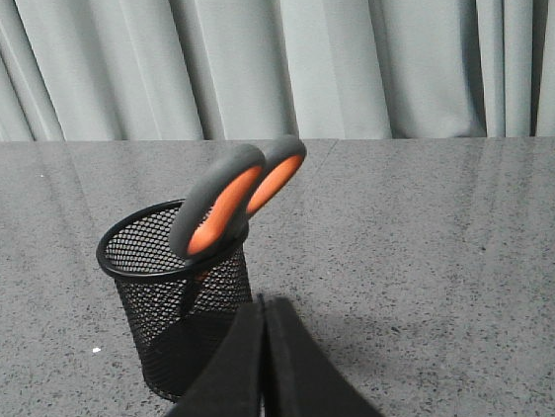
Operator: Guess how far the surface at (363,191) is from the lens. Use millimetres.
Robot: That's 519 millimetres.
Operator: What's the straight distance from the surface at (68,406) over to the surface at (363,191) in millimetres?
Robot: About 341 millimetres, straight-line.
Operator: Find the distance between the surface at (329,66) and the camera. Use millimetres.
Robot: Depth: 628 millimetres.
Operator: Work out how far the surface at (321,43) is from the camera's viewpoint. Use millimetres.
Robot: Roughly 618 millimetres.
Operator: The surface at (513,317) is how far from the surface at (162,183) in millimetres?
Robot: Best guess: 431 millimetres.
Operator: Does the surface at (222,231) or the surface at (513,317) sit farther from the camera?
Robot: The farther one is the surface at (513,317).
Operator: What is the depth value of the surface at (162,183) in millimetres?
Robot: 613 millimetres or so.
